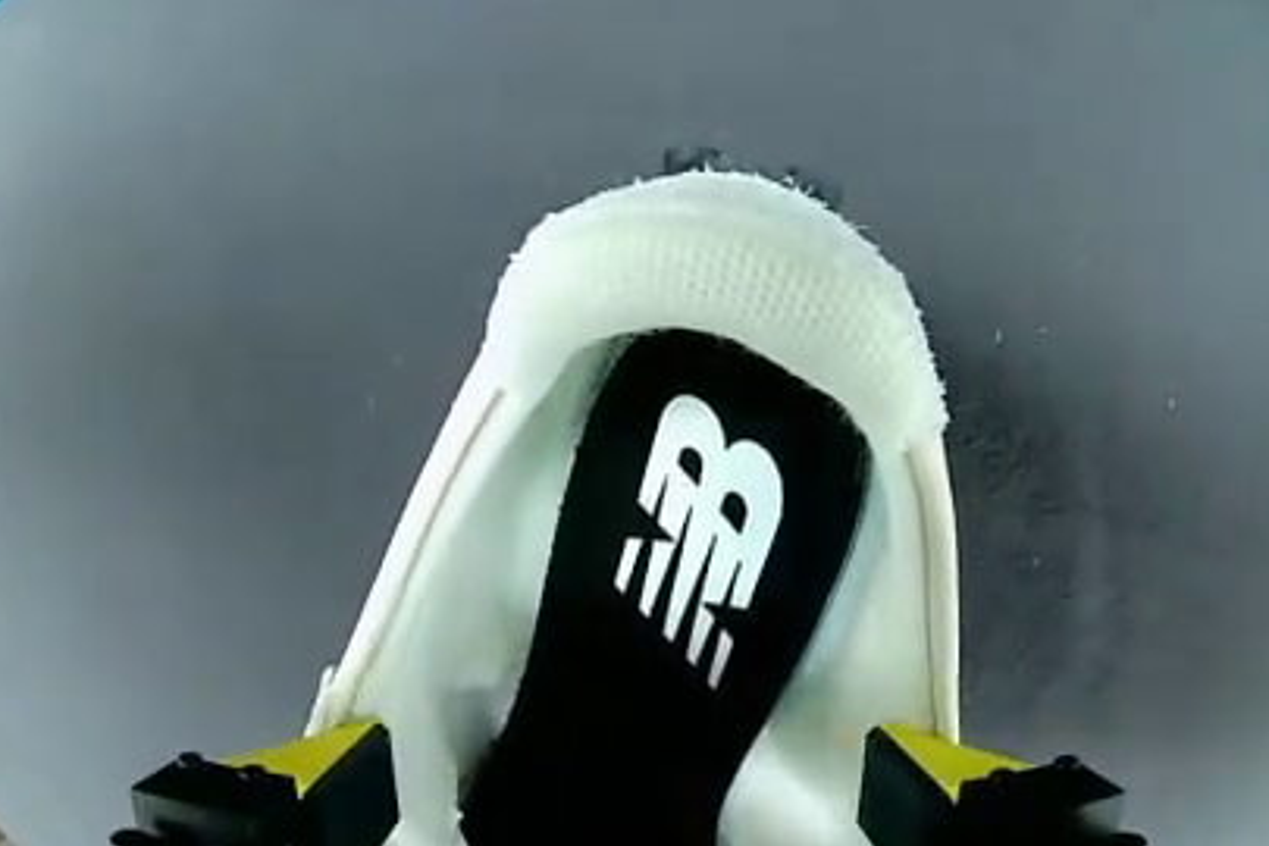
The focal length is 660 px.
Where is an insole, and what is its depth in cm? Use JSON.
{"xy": [712, 502], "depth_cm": 12.8}
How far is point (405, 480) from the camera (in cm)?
18.3
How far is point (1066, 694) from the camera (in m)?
0.170
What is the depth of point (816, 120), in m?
0.149
